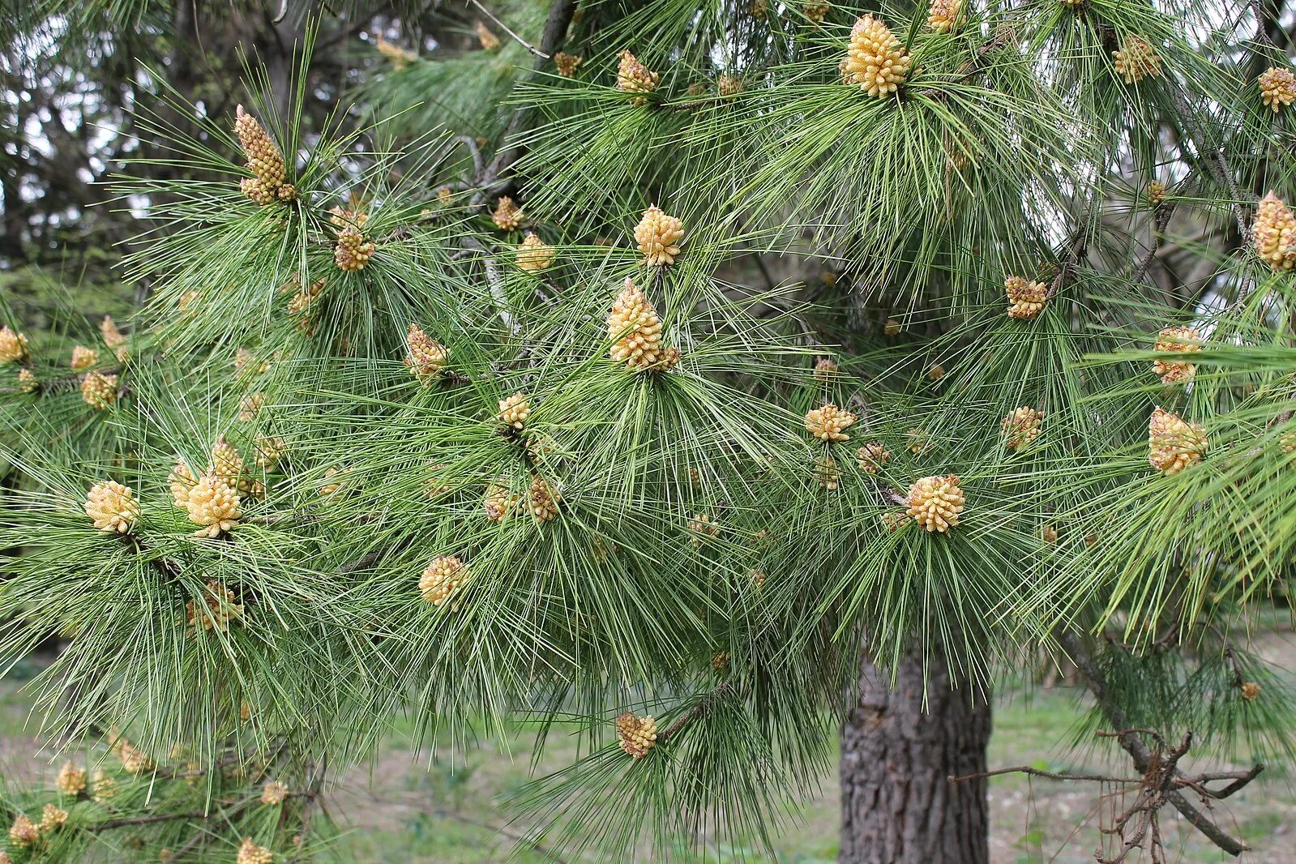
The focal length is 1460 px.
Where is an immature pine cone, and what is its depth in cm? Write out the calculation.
Position in the image: (261, 162)
Endpoints: (240, 105), (275, 199)
Apparent size = √((275 - 240)² + (199 - 105)²) = 100 px
True size ≈ 7.0 cm
Distance = focal length × true size / apparent size = 1460 × 7.0 / 100 = 102.2 cm
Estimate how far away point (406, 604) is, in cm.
98.5
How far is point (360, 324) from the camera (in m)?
1.112
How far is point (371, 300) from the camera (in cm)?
109.7
